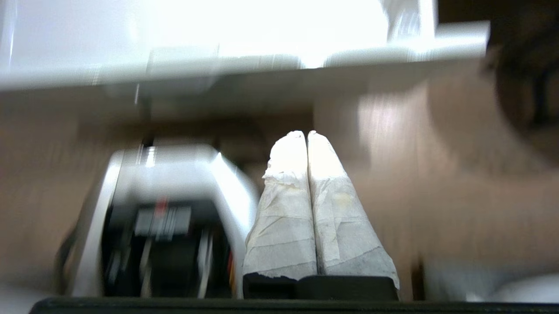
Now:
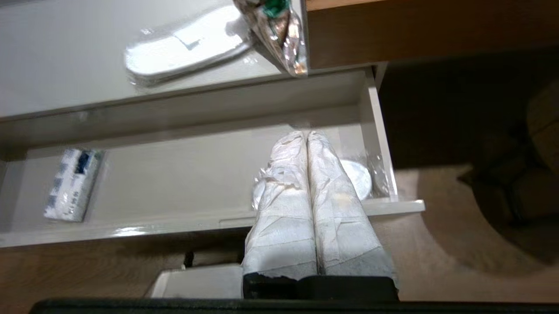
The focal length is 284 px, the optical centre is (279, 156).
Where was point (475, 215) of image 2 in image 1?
[492, 108]
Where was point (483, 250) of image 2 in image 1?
[492, 149]
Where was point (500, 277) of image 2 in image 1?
[504, 178]
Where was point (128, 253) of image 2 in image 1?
[78, 138]
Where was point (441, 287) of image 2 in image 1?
[436, 186]
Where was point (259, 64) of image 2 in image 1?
out of view
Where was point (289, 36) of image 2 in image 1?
out of view
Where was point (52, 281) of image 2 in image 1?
out of view
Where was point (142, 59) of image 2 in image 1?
out of view
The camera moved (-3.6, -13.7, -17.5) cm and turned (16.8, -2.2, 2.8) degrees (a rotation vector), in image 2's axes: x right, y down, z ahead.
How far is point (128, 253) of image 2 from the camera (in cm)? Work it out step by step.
In image 1: (78, 138)
Lens distortion: small
Without the rotation = (78, 138) rotated by (-16.8, 2.2, -2.8) degrees = (90, 232)
Parallax in x = 90 - 128 = -38 px
Pixels from centre = 90 - 279 = -189 px
Depth = (focal length * move right - pixels from centre * move ahead) / parallax = (284 * (-3.6) - (-189) * (-17.5)) / (-38) = (-1022.4 - 3307.5) / (-38) = -4329.9 / (-38) = 113.9 cm
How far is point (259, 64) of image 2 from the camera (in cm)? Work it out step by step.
In image 1: out of view, so can't triangulate
Depth by eye ≈ 56.1 cm
